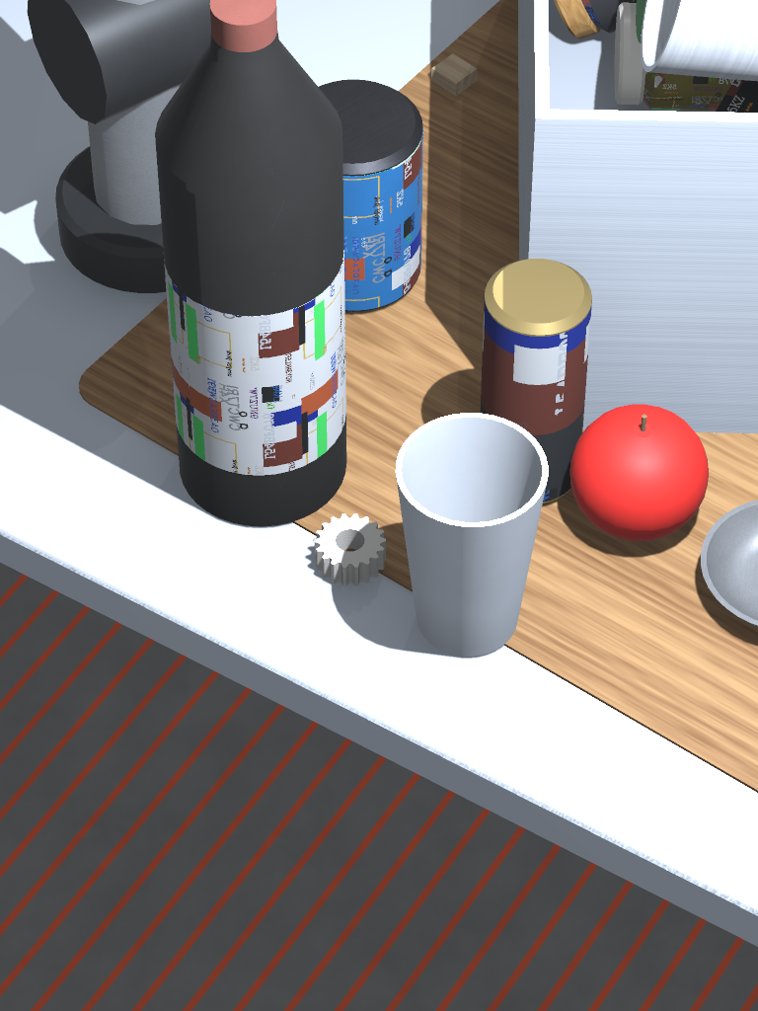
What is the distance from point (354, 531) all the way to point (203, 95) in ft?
0.88

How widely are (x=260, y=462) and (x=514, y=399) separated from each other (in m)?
0.13

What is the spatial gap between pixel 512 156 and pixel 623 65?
82 millimetres

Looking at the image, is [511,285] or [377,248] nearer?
[511,285]

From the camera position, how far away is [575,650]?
1.57 metres

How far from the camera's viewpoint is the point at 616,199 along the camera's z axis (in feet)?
5.04

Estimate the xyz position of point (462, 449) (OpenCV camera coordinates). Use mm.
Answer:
(41, -27, 1532)

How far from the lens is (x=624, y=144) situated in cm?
150.9

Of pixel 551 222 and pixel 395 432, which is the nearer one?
pixel 551 222

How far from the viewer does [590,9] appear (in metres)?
1.82

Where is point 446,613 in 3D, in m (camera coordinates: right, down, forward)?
(0.033, 0.053, 1.536)

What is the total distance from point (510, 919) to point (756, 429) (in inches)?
38.54

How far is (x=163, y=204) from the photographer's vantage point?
148.5 cm

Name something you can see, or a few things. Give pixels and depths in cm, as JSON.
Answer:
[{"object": "gear", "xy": [351, 561], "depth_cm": 158.4}, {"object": "block", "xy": [454, 74], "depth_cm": 183.0}]

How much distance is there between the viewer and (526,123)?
165.0 cm

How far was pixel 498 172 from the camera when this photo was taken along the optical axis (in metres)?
1.79

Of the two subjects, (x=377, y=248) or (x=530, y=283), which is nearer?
(x=530, y=283)

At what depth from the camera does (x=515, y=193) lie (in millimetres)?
1782
